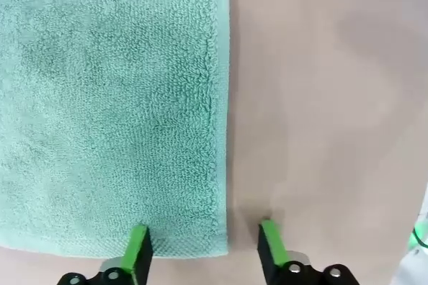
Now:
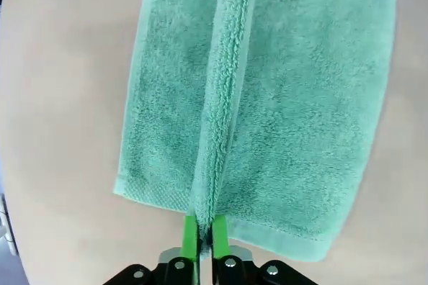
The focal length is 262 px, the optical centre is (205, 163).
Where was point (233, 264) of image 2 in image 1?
on the gripper
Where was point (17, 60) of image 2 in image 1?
out of view
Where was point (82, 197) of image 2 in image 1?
out of view
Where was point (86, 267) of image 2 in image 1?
out of view
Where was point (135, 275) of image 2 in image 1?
on the gripper
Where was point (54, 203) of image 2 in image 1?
out of view
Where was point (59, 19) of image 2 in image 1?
out of view
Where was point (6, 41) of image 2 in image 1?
out of view
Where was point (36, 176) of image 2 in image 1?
out of view
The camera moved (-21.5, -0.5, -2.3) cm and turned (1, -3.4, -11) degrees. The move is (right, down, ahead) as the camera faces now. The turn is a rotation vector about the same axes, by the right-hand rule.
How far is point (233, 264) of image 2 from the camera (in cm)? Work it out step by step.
Same point in image 1: it moves with the camera, so can't triangulate
Depth by eye ≈ 10.3 cm
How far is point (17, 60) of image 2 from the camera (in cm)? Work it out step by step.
Same point in image 1: out of view, so can't triangulate
Depth by eye ≈ 17.6 cm
